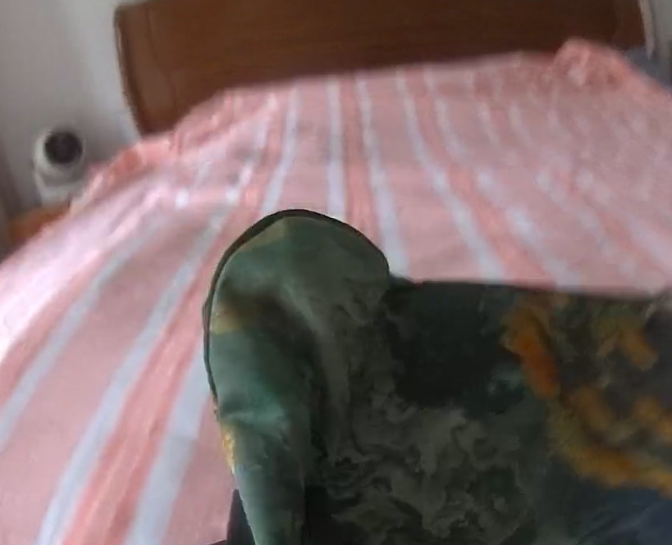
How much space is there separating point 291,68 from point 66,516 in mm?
1610

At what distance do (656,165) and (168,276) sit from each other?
1048mm

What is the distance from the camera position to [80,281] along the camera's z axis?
667 mm

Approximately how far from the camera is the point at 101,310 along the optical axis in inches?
23.45

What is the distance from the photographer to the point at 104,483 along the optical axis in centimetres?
33.1

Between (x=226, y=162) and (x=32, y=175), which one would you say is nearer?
(x=226, y=162)

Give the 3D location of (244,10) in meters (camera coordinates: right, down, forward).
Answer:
(-0.285, -0.942, 1.601)

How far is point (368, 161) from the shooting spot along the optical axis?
3.615 ft

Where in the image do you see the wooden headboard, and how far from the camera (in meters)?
[377, 20], 1.570 meters

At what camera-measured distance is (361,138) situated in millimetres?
1235

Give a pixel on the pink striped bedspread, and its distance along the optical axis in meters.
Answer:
(49,406), 0.425 meters

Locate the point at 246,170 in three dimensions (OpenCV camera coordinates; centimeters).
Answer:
(-19.5, -23.6, 112.5)

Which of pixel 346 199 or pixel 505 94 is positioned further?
pixel 505 94

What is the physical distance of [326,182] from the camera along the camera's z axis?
0.992 meters

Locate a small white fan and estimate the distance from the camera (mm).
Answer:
(63, 156), 1861 mm

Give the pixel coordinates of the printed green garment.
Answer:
(648, 455)

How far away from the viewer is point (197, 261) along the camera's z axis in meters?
0.704

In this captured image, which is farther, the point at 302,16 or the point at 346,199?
the point at 302,16

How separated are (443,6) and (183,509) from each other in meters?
1.707

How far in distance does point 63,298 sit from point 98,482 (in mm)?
374

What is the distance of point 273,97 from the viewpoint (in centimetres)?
155.3
